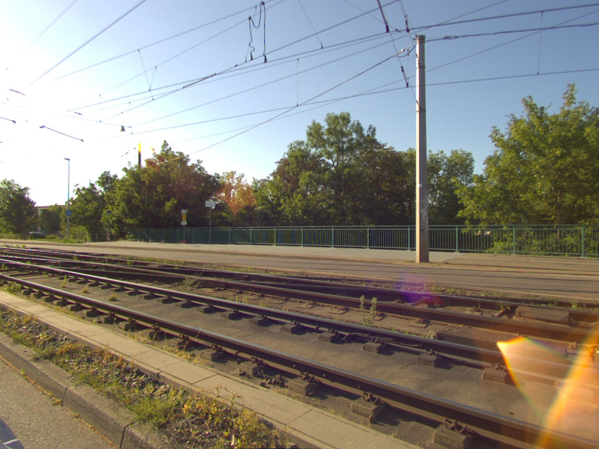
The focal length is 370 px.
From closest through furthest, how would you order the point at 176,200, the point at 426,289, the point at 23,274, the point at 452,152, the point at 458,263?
the point at 426,289
the point at 23,274
the point at 458,263
the point at 176,200
the point at 452,152

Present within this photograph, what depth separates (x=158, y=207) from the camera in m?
35.9

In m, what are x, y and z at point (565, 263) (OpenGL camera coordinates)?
(9.50, -1.37, -13.98)

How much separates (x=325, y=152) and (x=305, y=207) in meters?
6.98

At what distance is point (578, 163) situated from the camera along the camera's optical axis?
15393 mm

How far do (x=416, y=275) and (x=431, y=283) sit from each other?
1.55 meters

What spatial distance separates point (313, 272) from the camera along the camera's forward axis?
10568mm

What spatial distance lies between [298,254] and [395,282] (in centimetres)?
1124

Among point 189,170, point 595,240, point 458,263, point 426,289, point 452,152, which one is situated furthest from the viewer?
point 452,152

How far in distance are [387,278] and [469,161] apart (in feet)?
200

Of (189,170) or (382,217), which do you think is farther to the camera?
(382,217)

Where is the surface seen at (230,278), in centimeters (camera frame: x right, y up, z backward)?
(-199, -151, -1069)

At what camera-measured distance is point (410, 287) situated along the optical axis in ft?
27.3

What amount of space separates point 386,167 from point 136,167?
28.1m

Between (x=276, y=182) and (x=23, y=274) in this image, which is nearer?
(x=23, y=274)

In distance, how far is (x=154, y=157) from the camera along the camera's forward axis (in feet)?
134

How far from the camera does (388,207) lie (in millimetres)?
40912

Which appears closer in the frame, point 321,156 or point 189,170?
point 189,170

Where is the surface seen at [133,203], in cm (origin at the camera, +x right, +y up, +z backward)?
(-1714, 213, -3763)

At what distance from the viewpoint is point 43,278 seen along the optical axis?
9.93 metres

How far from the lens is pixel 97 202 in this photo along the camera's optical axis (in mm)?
48448

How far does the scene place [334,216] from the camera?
39.9 metres

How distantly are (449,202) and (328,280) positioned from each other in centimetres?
3850
